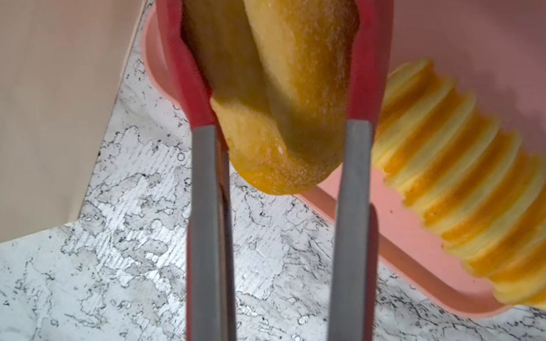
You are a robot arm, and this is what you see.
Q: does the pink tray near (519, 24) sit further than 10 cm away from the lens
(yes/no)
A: yes
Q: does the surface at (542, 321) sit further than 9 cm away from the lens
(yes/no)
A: yes
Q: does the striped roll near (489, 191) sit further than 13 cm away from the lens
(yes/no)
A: yes
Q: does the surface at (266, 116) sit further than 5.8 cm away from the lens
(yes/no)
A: yes
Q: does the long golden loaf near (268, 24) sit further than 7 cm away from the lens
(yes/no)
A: yes
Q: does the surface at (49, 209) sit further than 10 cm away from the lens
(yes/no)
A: yes
